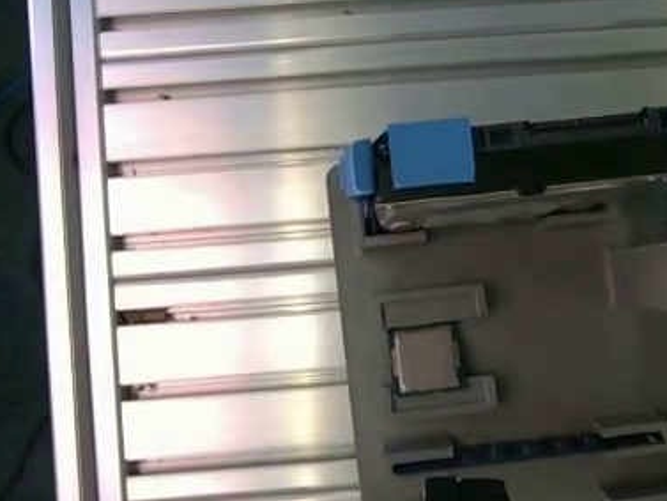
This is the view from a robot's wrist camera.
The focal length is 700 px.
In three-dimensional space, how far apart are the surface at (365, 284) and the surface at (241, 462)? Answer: 4.6 inches
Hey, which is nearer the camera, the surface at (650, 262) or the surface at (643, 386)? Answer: The surface at (650, 262)
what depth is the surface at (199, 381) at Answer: 15.2 inches
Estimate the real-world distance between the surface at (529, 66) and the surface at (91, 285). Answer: 10.4 inches
